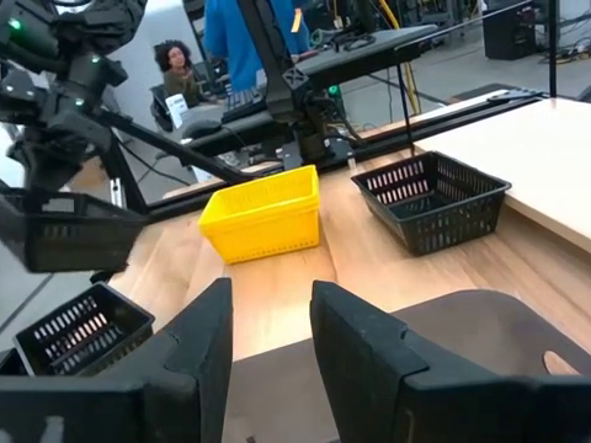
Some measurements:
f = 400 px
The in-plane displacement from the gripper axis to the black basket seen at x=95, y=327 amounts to 18 cm left and 23 cm down.
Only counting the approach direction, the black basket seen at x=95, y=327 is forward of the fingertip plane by 30 cm.
